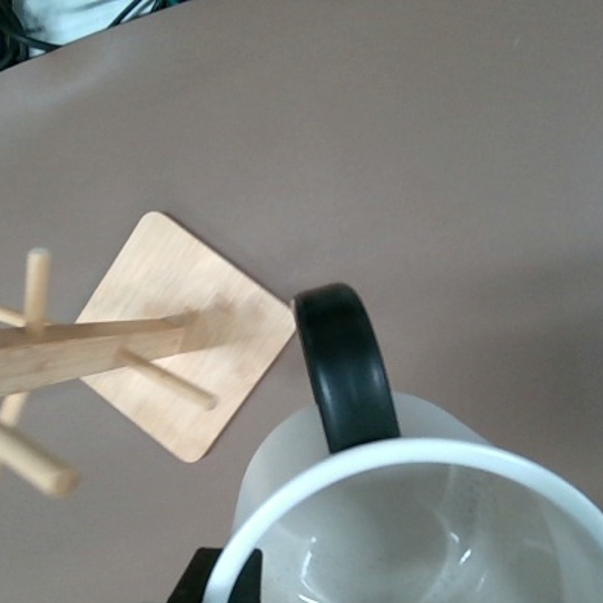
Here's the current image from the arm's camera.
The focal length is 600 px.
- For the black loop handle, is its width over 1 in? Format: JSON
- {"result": false}
